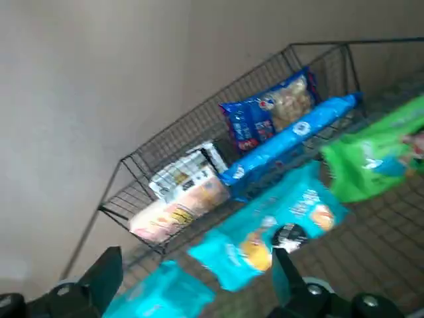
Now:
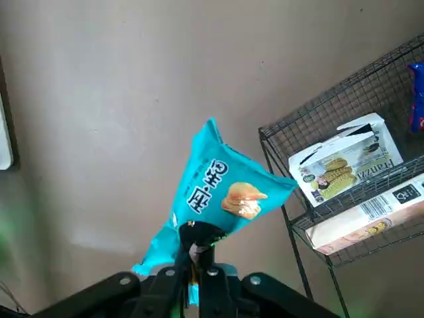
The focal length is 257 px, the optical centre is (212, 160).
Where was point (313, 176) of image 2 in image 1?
[166, 188]
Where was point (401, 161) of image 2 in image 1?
hidden
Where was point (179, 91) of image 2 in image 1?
[65, 124]
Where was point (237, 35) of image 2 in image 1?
[108, 83]
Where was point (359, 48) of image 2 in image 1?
[195, 94]
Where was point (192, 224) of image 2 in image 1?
moved
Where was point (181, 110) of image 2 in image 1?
[67, 140]
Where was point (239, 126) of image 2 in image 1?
[115, 152]
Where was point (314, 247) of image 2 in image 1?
[131, 231]
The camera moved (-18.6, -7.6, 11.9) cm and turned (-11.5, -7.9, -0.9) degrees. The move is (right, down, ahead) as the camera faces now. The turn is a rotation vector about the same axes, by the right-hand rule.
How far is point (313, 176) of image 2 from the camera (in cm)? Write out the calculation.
In image 1: (166, 188)
Lens distortion: small
Without the rotation = (166, 188) rotated by (11.5, 7.9, 0.9) degrees = (202, 136)
Shift in x = 202 - 313 = -111 px
Pixels from centre = 202 - 212 = -10 px
Depth = (focal length × move right - pixels from centre × move ahead) / shift = (257 × (-18.6) - (-10) × 11.9) / (-111) = (-4780.2 - (-119)) / (-111) = -4661.2 / (-111) = 42.0 cm
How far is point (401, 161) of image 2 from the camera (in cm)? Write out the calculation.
In image 1: hidden, so can't triangulate
Depth ≈ 39.5 cm
